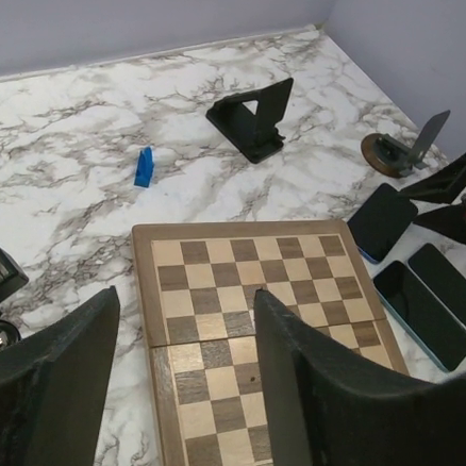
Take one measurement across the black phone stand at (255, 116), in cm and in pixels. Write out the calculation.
Physical span: about 9.6 cm
Edges: (248, 92), (267, 156)
Span in pixels = sqrt((267 - 248)^2 + (156 - 92)^2) = 67 px
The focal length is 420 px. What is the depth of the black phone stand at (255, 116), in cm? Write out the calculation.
Distance from the camera = focal length * physical span / span in pixels = 420 * 9.6 / 67 = 60.2 cm
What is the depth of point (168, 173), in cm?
55.9
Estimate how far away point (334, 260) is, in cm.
52.5
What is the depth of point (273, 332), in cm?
11.0
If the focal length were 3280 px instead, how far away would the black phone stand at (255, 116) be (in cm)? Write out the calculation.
Distance from the camera = focal length * physical span / span in pixels = 3280 * 9.6 / 67 = 470.0 cm
